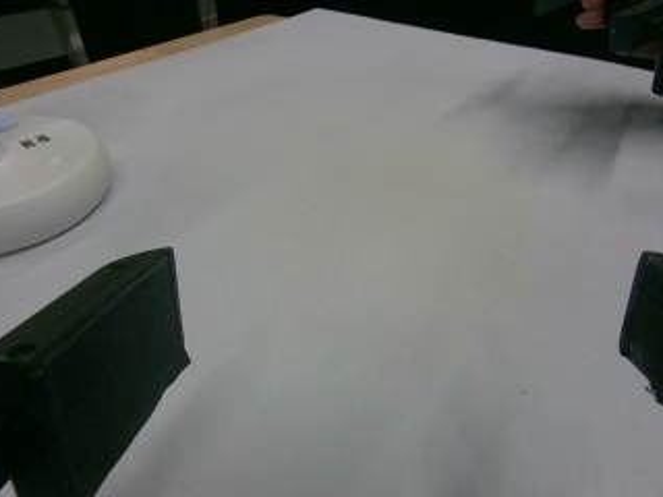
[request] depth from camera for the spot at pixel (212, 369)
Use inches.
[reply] 7.5 inches from the camera.
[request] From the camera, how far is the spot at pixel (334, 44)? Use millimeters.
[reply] 537 millimeters.
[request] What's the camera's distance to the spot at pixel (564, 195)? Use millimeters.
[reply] About 289 millimeters from the camera.
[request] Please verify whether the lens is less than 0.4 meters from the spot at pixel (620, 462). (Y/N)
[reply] Y
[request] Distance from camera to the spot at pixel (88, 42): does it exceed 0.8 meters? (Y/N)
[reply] Y
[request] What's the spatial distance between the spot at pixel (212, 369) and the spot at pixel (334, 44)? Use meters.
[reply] The distance is about 0.458 meters.
